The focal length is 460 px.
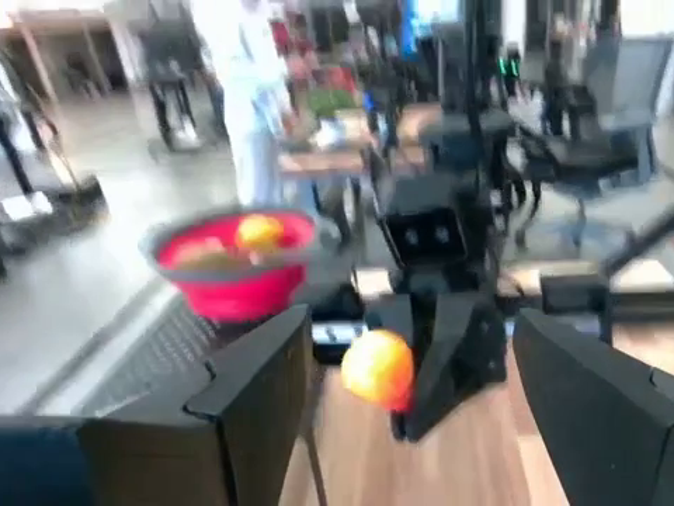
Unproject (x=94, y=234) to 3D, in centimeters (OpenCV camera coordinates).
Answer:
(-207.4, -16.3, 410.2)

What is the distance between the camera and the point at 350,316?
29.6cm

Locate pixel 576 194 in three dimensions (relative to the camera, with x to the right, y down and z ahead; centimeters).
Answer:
(128.7, -31.4, 233.8)

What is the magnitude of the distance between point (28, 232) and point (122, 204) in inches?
33.58

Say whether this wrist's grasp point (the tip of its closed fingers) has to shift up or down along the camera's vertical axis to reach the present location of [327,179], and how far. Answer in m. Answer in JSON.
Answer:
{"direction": "up", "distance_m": 0.301}

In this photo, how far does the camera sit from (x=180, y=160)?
5.865 m

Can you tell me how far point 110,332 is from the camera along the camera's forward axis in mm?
2628

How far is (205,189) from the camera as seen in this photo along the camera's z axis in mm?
4798

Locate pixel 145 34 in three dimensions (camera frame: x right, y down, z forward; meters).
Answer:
(-2.237, -2.568, 5.553)

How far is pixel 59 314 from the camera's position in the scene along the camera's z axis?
2902 mm

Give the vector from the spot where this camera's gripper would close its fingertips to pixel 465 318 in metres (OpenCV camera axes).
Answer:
(0.046, 0.013, 0.121)

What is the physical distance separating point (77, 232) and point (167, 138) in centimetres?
235.5

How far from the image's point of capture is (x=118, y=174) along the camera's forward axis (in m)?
5.576

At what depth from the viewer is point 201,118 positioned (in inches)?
248.07

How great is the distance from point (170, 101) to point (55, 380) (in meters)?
4.683

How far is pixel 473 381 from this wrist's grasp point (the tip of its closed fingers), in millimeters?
145

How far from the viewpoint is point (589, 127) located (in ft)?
7.882

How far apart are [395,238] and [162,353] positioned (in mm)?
328

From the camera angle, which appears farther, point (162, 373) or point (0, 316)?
point (0, 316)

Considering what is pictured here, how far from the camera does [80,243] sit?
394.0cm

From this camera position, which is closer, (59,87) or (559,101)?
(559,101)

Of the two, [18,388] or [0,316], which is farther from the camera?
[0,316]

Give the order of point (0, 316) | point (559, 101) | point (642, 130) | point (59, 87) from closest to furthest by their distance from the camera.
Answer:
point (559, 101) → point (642, 130) → point (0, 316) → point (59, 87)

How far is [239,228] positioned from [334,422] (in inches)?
11.07

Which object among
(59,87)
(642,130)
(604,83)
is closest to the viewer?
(642,130)

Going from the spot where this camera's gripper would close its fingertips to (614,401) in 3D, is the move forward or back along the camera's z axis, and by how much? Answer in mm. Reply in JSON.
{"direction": "back", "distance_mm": 43}

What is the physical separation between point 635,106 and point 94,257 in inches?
147.73
